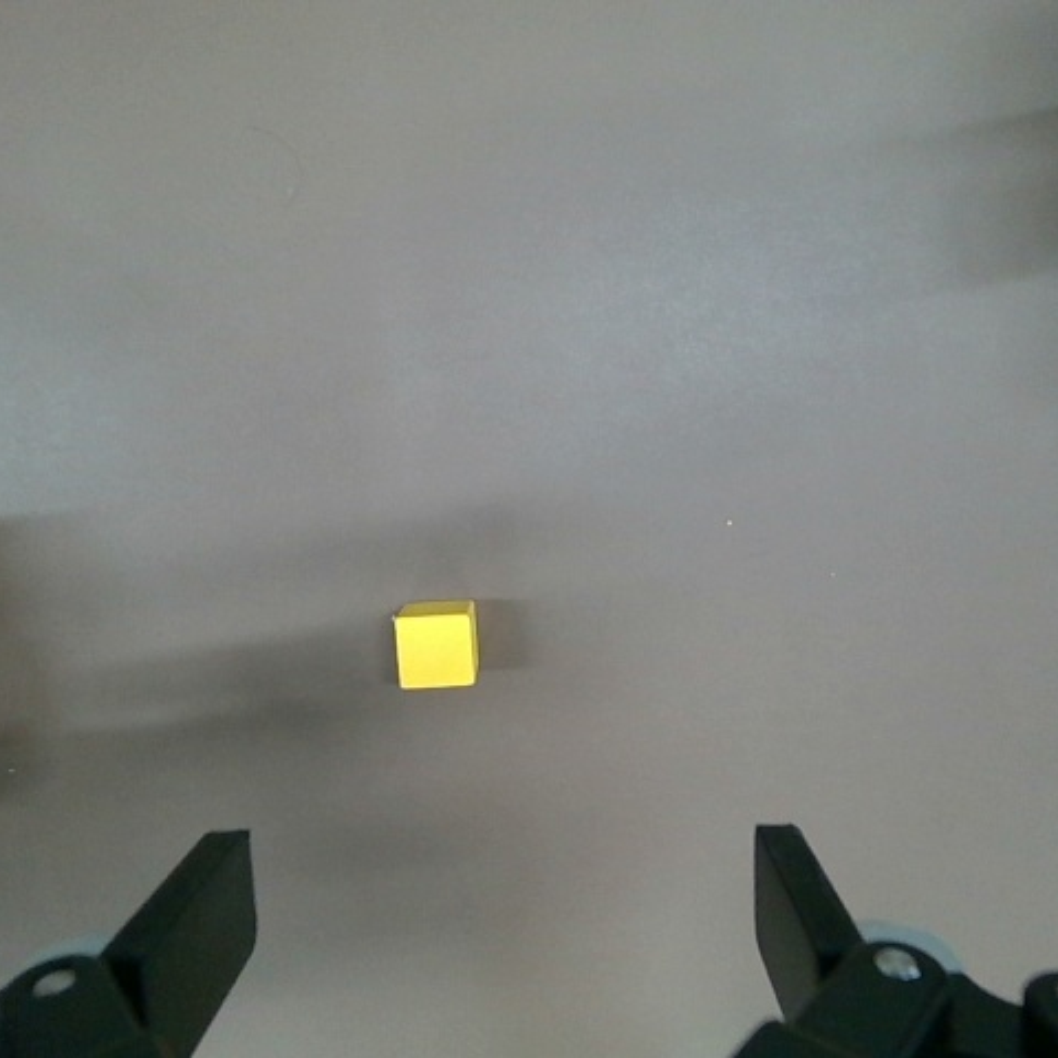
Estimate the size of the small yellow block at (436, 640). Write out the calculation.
Physical size: about 5.5 cm
Opposite edges: (434, 603), (440, 687)
Size in the image = sqrt((440 - 434)^2 + (687 - 603)^2) = 84 px
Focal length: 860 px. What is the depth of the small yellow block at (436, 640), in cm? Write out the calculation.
Depth = focal length * physical size / size in the image = 860 * 5.5 / 84 = 56.3 cm
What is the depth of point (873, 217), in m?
0.562
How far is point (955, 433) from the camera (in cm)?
58.2
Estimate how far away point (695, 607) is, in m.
0.604
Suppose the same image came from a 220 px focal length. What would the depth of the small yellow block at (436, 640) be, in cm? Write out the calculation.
Depth = focal length * physical size / size in the image = 220 * 5.5 / 84 = 14.4 cm
